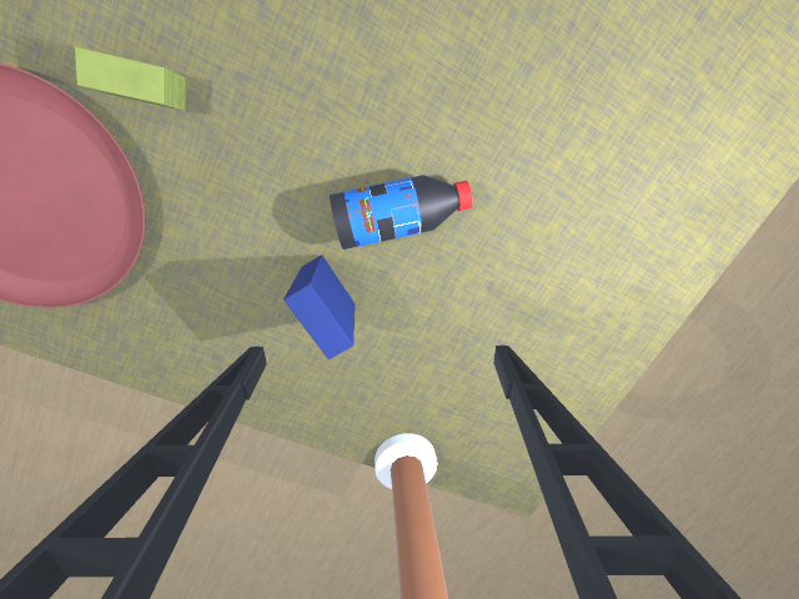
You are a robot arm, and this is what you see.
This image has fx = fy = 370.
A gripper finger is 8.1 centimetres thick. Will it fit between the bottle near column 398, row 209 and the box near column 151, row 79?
Yes
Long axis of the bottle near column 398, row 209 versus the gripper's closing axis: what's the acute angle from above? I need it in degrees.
11°
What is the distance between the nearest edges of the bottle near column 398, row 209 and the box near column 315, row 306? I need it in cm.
2.9 centimetres
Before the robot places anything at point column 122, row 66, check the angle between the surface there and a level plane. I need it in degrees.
0°
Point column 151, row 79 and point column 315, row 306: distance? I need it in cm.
24.1 centimetres
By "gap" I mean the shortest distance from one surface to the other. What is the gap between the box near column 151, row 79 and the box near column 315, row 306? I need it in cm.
19.1 centimetres
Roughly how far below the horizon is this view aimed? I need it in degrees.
69°
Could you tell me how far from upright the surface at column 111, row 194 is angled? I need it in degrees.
90°
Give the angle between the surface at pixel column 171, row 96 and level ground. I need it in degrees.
90°
